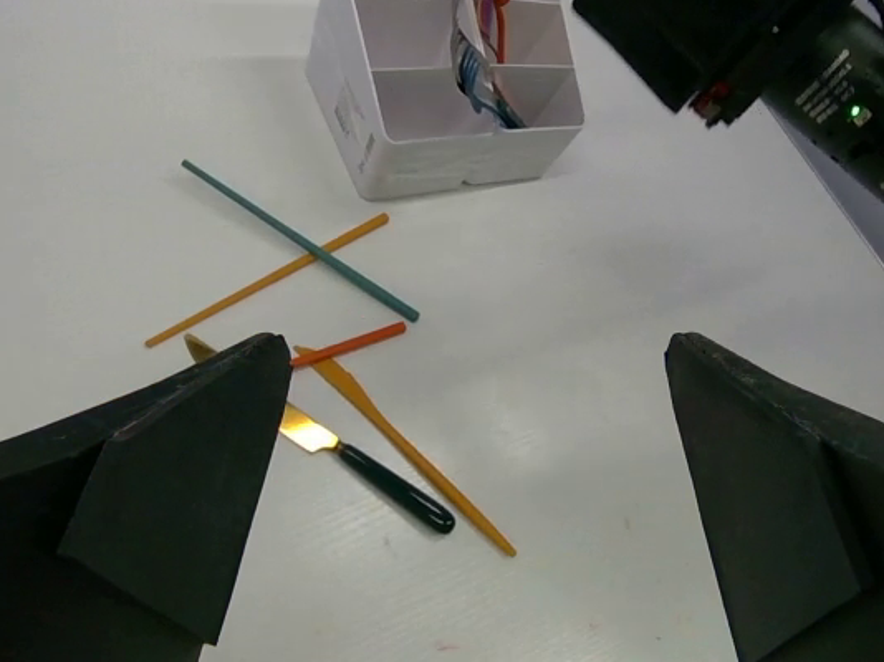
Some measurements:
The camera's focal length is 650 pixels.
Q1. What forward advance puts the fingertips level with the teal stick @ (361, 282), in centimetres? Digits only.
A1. 19.7

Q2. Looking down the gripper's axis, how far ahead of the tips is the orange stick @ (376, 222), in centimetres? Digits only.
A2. 25.1

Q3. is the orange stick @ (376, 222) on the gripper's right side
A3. no

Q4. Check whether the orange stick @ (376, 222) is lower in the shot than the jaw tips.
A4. no

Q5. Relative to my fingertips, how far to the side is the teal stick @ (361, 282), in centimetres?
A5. left by 9.0

